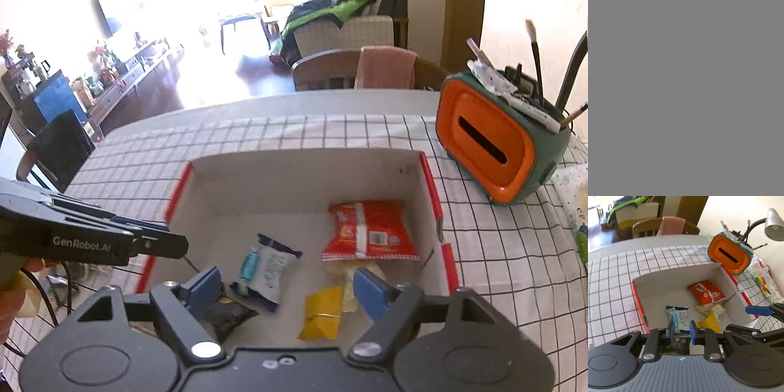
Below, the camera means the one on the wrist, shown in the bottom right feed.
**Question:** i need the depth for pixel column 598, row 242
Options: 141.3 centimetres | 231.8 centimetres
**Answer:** 141.3 centimetres

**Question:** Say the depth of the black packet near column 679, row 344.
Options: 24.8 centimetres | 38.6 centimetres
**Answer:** 24.8 centimetres

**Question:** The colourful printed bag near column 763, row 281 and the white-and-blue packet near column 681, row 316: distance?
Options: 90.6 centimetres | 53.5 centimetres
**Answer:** 53.5 centimetres

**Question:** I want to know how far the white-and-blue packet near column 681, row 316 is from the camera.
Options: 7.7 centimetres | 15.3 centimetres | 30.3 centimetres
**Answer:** 30.3 centimetres

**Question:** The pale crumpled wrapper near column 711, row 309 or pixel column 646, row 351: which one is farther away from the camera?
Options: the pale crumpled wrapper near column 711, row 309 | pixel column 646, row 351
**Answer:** the pale crumpled wrapper near column 711, row 309

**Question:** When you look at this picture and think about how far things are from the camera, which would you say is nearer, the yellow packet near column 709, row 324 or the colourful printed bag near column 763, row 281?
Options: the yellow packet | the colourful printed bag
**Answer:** the yellow packet

